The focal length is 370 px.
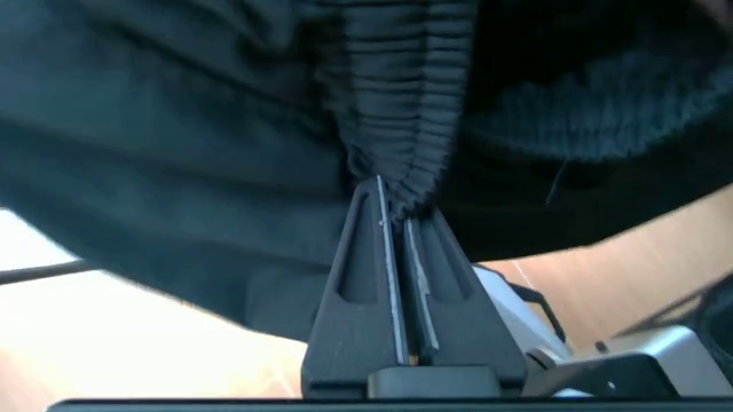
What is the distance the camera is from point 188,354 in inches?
45.93

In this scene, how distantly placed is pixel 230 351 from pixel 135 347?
0.991 ft

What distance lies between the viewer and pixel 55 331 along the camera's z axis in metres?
1.169

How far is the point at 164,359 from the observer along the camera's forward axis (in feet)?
3.831

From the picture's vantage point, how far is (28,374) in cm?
114.4

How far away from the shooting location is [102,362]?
3.810 ft

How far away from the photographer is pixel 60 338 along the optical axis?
3.833ft

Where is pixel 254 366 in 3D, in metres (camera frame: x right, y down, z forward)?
(-0.341, 0.511, 1.172)

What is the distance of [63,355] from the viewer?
3.811ft

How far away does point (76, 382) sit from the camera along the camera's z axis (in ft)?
3.780

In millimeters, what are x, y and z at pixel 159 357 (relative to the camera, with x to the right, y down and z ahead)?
(-642, 483, 1168)

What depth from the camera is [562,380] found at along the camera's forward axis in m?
0.398

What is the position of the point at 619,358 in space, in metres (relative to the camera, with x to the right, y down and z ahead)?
(0.258, 0.155, 0.370)
